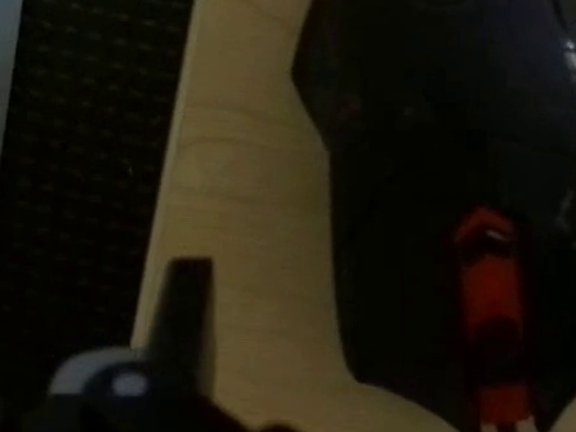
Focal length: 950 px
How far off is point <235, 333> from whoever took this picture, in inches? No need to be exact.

9 in

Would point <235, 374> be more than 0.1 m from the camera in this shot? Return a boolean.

true

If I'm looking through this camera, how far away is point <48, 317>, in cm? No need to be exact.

113 cm

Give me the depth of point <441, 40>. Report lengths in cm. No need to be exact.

17 cm

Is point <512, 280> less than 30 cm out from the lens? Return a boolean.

true

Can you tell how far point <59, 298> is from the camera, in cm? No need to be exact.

112 cm

